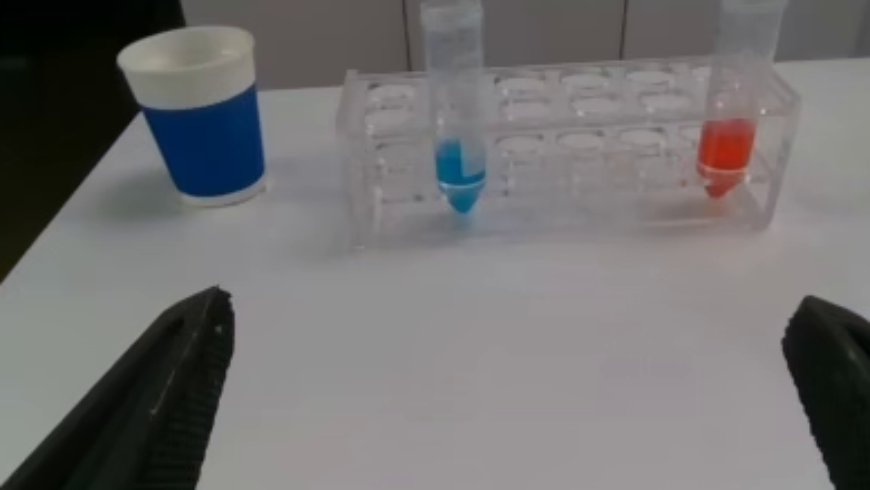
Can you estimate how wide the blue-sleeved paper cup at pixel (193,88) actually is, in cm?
6.3 centimeters
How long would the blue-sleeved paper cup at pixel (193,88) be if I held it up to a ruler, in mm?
106 millimeters
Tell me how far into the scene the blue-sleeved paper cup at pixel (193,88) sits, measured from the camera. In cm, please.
40.5 centimeters
